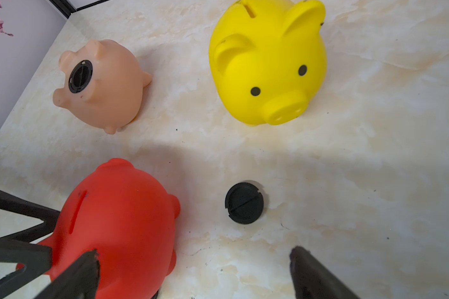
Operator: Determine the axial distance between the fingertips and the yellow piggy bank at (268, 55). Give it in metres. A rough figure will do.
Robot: ~0.11 metres.
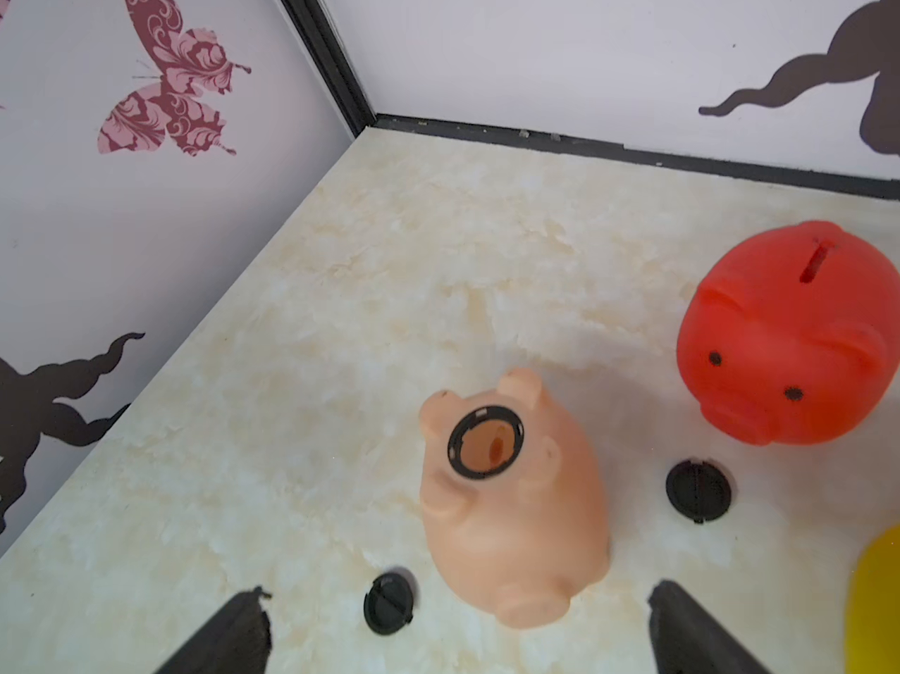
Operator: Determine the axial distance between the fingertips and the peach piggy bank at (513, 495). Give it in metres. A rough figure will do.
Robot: ~0.12 metres.
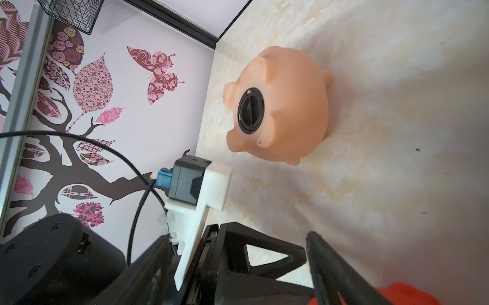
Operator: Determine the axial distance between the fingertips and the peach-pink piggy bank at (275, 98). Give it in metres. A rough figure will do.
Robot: ~0.09 metres.
